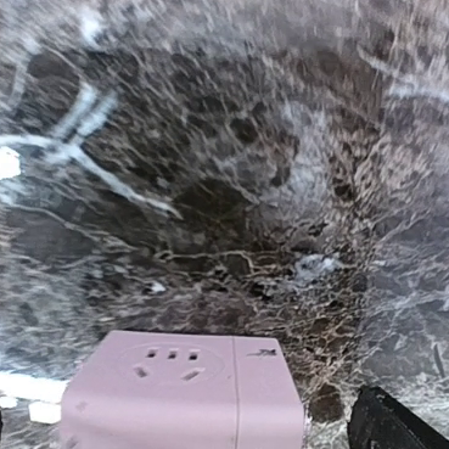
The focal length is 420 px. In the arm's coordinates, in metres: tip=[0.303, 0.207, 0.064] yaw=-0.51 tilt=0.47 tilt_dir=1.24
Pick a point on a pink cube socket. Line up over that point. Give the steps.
Pink cube socket: at (170, 414)
Going straight down, the gripper lands at: (176, 414)
Offset right in the picture ≈ -0.001 m
Offset up in the picture ≈ 0.003 m
Picture right, in the arm's axes = (cos(yaw), sin(yaw)) = (cos(-0.51), sin(-0.51)) = (0.873, -0.488)
Picture up, in the arm's axes = (-sin(yaw), cos(yaw)) = (0.488, 0.873)
Move = offset right × picture right + offset up × picture up = -0.001 × (0.873, -0.488) + 0.003 × (0.488, 0.873) = (0.001, 0.003) m
Target = tip + move = (0.303, 0.207) + (0.001, 0.003) = (0.304, 0.210) m
Length of the move = √(0.001² + 0.003²) = 0.003 m
Lined up already (within 0.02 m)? 0.003 < 0.02, so yes
